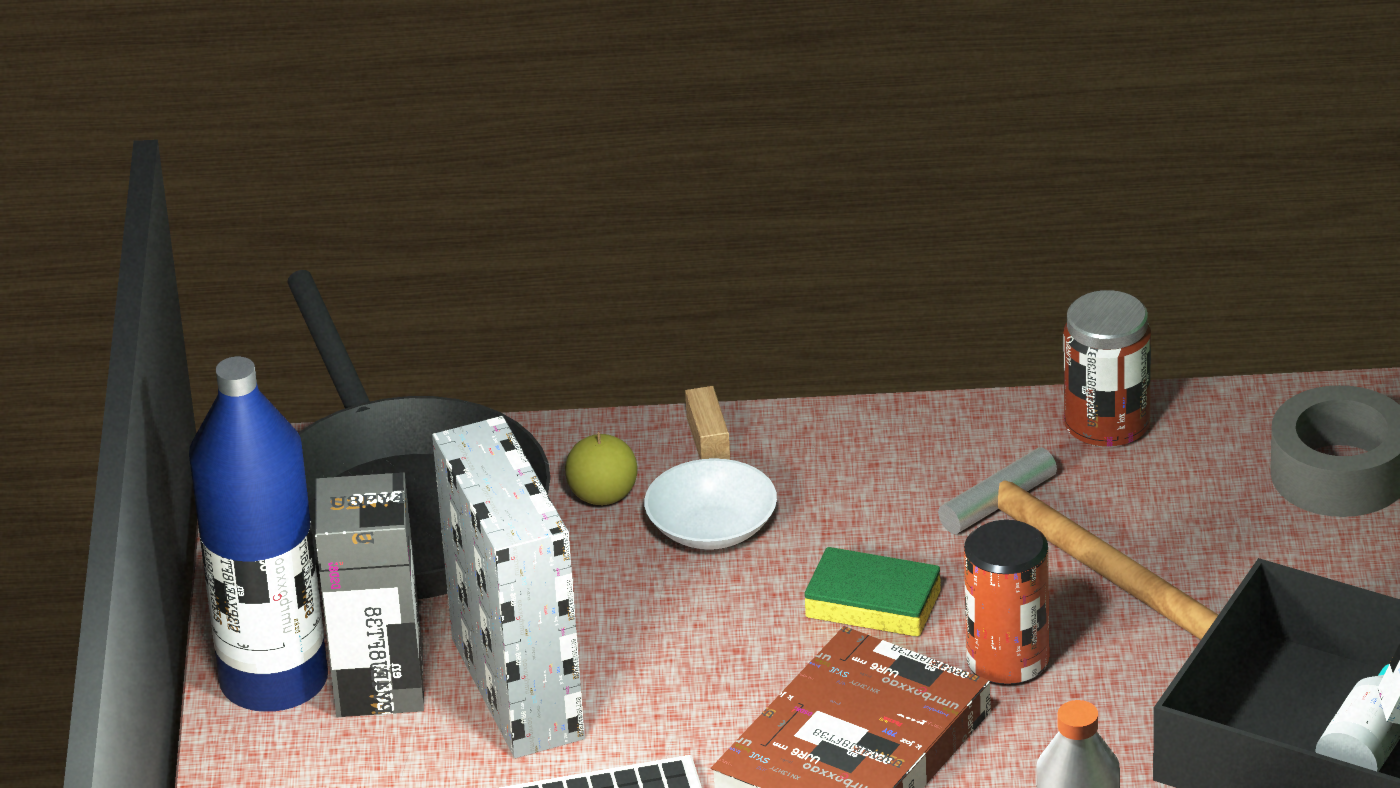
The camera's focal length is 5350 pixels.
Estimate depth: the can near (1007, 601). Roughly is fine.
4.2m
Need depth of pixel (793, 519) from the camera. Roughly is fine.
4.4m
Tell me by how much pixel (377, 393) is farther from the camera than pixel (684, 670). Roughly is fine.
1.6m
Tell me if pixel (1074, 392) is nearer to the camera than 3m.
no
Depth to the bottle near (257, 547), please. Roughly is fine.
4.2m
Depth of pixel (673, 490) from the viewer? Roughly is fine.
4.4m
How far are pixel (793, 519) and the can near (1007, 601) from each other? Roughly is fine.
0.3m
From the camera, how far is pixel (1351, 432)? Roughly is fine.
4.5m
